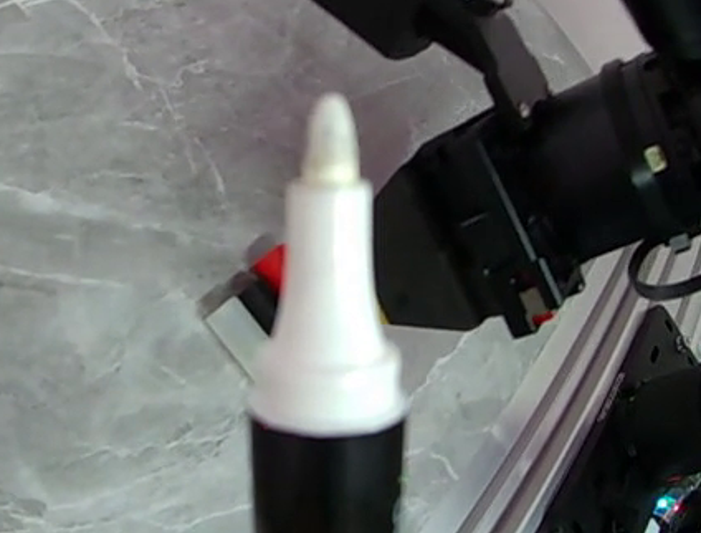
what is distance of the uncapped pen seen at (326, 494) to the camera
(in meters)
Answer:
roughly 0.059m
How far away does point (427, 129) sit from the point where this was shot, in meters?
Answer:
roughly 0.379m
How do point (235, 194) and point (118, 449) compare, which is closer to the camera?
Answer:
point (118, 449)
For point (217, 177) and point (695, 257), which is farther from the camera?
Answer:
point (695, 257)
